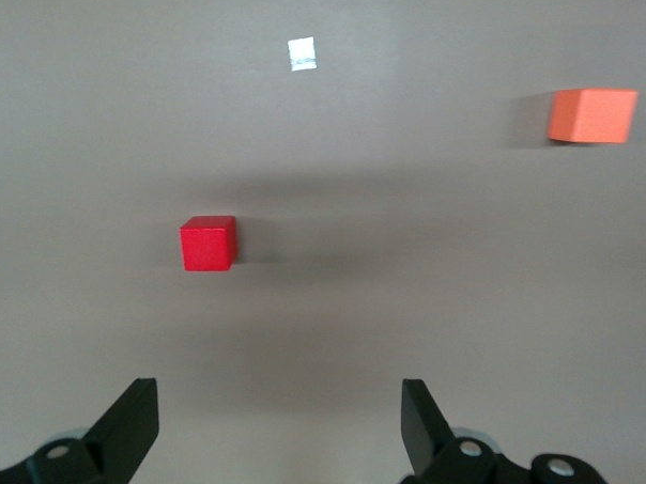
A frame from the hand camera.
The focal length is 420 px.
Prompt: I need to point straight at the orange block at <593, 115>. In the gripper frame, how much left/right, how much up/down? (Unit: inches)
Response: 11.0 inches right; 6.0 inches up

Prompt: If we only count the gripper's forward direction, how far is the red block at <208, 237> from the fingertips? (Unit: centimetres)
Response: 26.4 centimetres

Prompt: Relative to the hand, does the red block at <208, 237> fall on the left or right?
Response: left

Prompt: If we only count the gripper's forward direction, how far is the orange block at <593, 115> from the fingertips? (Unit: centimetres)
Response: 23.7 centimetres

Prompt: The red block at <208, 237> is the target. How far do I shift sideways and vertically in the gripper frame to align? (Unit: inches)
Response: 3.6 inches left; 1.3 inches up

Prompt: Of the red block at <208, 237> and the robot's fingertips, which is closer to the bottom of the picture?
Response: the robot's fingertips

